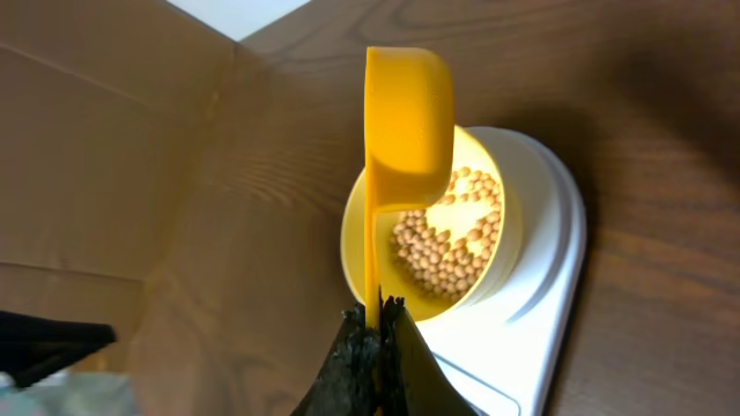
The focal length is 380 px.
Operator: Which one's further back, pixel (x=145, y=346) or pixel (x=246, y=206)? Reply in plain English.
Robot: Pixel (x=145, y=346) is farther.
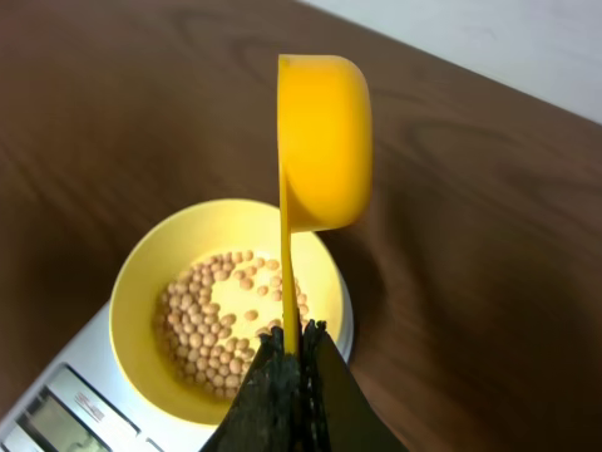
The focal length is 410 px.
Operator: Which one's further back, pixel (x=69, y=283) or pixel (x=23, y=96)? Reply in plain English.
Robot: Pixel (x=23, y=96) is farther.
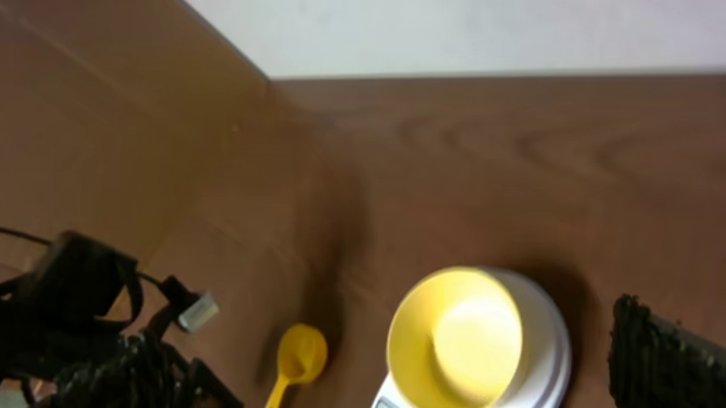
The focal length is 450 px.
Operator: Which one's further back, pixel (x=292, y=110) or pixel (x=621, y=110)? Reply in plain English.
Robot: Pixel (x=292, y=110) is farther.
